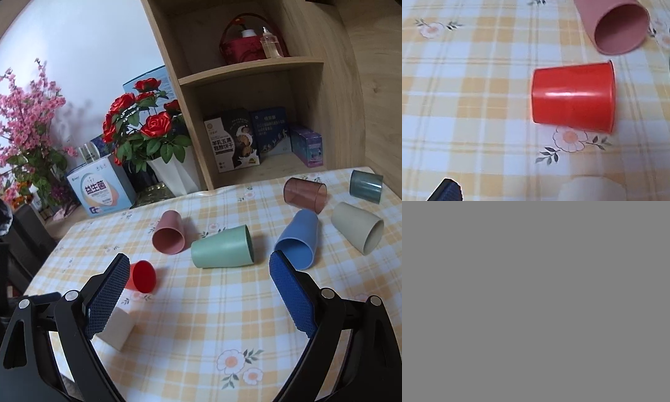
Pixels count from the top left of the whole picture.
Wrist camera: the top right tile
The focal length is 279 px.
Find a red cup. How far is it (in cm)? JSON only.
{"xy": [574, 98], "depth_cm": 21.6}
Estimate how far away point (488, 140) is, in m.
0.236
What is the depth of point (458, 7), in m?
0.339
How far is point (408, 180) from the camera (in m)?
0.199
